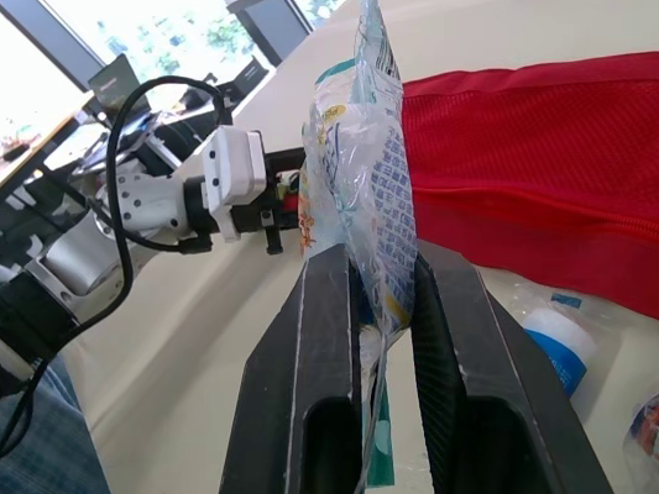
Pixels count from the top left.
Operator: The spot at 94,313 to the spot at 38,280, how far? In centimeters, please. Number only.
Robot: 4.4
Operator: For the log: distance between the spot at 135,251 and the spot at 638,271? In centimeters, please. Number only.
Robot: 33.8
Operator: The spot at 94,313 — depth? In centimeters, please. Number only.
Robot: 35.9
Operator: If I'm looking through this camera, how far away is the spot at 38,280? In centimeters, please. Number only.
Robot: 34.0
